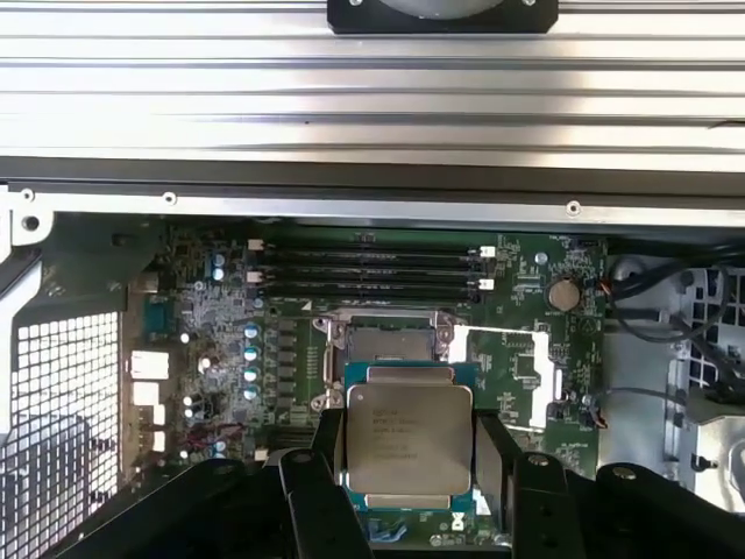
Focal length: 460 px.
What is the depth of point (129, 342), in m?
0.28
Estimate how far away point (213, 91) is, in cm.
15.3
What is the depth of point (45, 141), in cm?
15.7
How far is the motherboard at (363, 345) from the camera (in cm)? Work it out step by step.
True size ≈ 30.0 cm
Edge pixels: (151, 337), (600, 354)
Apparent size = √((600 - 151)² + (354 - 337)²) = 449 px
Depth = focal length × true size / apparent size = 460 × 30.0 / 449 = 30.7 cm
